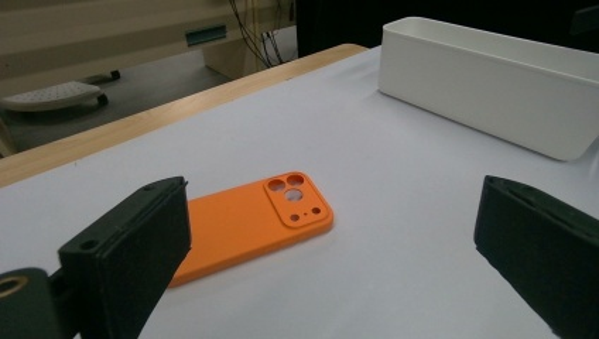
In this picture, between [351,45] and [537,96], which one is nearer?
[537,96]

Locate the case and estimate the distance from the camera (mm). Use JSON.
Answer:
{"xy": [247, 226], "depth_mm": 255}

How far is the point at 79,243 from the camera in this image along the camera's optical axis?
0.188 ft

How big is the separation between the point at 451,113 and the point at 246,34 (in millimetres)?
1406

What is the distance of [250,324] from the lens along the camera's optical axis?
8.09 inches

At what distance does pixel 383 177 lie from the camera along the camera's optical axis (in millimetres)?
323

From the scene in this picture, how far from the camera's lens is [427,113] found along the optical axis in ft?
1.403

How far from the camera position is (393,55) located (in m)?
0.425

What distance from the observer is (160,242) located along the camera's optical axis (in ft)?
0.243

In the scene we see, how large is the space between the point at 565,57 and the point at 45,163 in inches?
24.90

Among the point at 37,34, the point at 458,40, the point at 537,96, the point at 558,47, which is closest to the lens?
the point at 537,96

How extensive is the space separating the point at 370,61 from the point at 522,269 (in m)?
0.553

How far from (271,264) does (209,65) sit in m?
2.042

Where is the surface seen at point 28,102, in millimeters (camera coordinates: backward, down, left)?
(-1467, -325, 1306)

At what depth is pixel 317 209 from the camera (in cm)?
27.2

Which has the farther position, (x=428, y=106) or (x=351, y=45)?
(x=351, y=45)

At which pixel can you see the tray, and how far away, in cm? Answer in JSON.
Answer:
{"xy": [486, 84], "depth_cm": 35.7}

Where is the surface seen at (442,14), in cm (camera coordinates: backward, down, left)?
(-95.8, -48.8, -45.0)

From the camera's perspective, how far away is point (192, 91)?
70.60 inches
